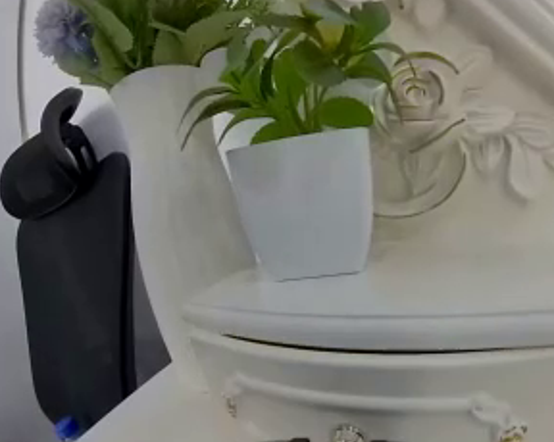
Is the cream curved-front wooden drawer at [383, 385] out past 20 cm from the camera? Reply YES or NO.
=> NO
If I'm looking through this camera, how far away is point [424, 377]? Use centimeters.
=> 8.9 cm
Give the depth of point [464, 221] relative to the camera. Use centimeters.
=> 17.9 cm
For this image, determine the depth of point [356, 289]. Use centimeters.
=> 12.0 cm
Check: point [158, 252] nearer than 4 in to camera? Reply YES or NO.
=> NO
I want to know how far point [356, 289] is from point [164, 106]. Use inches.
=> 6.9 in
